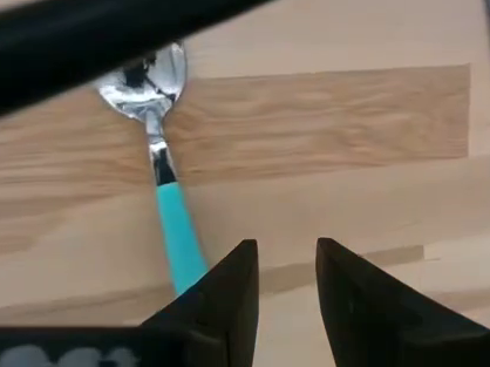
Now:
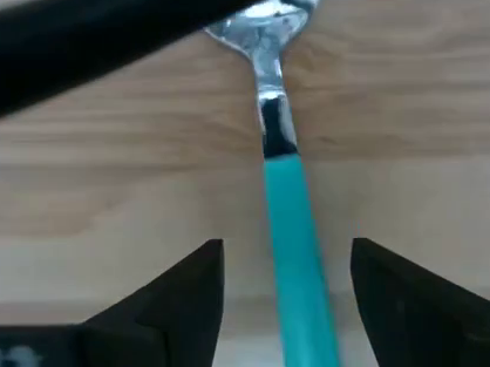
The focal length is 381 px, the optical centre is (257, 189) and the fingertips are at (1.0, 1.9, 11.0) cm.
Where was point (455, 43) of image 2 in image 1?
[269, 110]
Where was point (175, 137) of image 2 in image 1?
[94, 176]
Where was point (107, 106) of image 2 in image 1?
[41, 156]
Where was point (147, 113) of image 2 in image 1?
[72, 160]
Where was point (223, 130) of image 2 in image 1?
[128, 170]
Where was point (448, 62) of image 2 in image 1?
[267, 121]
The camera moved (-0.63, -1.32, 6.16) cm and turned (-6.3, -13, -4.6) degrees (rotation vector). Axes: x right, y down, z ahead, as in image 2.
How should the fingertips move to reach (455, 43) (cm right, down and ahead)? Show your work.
Match in image 1: (269, 110)
Lens distortion: small
Corrected for the turn = (269, 110) rotated by (6.3, 13, 4.6) degrees = (368, 66)
Parallax in x = 368 − 455 = -87 px
Pixels from centre = 368 − 257 = 111 px
Depth = (focal length × move right − pixels from centre × move ahead) ÷ parallax = (381 × (-0.63) − 111 × 6.16) ÷ (-87) = (-240.03 − 683.76) ÷ (-87) = -923.79 ÷ (-87) = 10.6 cm
Right of the camera = (x − centre x) × depth ÷ focal length = (455 − 257) × 10.6 ÷ 381 = 5.5 cm
Down from the camera = (y − centre y) × depth ÷ focal length = (43 − 189) × 10.6 ÷ 381 = -4.1 cm
From the fingertips = (right, down, depth) − fingertips = (5.5, -4.1, 10.6) − (1.0, 1.9, 11.0) = (4.5, -6.0, -0.4) cm
Between the fingers? no
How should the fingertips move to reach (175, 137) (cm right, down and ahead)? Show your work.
Match in image 1: (94, 176)
Lens distortion: small, but the shift is too small to rely on once the turn is undone
Depth by eye ≈ 11.4 cm
Right of the camera = (x − centre x) × depth ÷ focal length = (175 − 257) × 11.4 ÷ 381 = -2.5 cm
Down from the camera = (y − centre y) × depth ÷ focal length = (137 − 189) × 11.4 ÷ 381 = -1.6 cm
From the fingertips = (right, down, depth) − fingertips = (-2.5, -1.6, 11.4) − (1.0, 1.9, 11.0) = (-3.5, -3.5, 0.4) cm
Between the fingers? no
